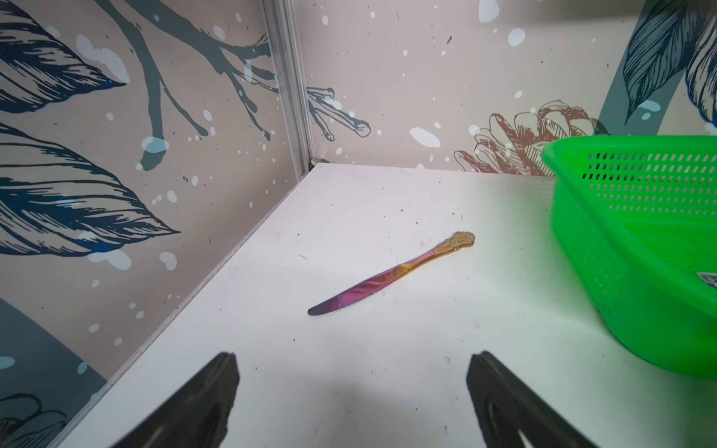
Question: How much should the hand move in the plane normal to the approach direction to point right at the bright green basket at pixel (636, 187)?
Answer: 0.352 meters right, 0.020 meters down

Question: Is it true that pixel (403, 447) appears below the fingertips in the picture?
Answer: yes

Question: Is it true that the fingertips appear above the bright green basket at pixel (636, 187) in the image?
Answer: no

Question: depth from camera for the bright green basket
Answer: 0.312 meters

